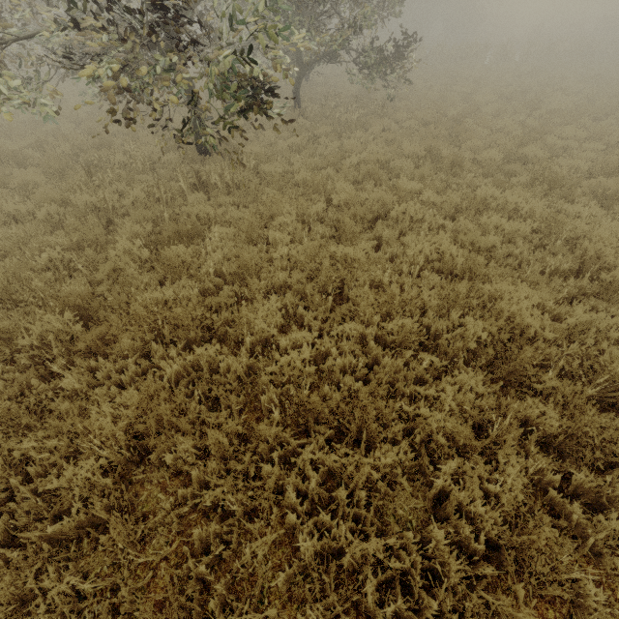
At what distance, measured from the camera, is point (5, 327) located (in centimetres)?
394

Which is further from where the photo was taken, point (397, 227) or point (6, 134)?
point (6, 134)

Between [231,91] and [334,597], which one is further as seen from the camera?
[231,91]

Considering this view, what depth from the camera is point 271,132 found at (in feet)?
35.2

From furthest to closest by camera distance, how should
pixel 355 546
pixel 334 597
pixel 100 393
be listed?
pixel 100 393 → pixel 355 546 → pixel 334 597

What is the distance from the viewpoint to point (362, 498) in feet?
9.26

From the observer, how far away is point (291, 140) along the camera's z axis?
398 inches

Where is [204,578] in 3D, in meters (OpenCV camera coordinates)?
(-0.88, 2.27, 2.61)

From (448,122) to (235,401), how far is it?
43.4 ft

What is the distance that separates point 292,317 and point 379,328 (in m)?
1.35

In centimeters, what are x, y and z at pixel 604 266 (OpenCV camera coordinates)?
(513, -75, 537)

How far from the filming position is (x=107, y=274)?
16.5ft

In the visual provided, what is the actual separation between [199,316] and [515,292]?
14.7 feet

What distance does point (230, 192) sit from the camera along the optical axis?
26.0 feet

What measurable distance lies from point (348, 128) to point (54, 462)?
1225cm

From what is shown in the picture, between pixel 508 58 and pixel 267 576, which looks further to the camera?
pixel 508 58

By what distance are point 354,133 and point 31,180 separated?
383 inches

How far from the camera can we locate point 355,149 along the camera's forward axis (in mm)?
9391

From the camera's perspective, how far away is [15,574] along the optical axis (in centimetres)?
246

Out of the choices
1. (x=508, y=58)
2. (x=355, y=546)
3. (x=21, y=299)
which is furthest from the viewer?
(x=508, y=58)

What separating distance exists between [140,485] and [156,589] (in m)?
0.91

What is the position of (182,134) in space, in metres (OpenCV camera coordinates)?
(-2.64, -3.62, 6.43)

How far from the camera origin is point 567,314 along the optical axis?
14.2 ft
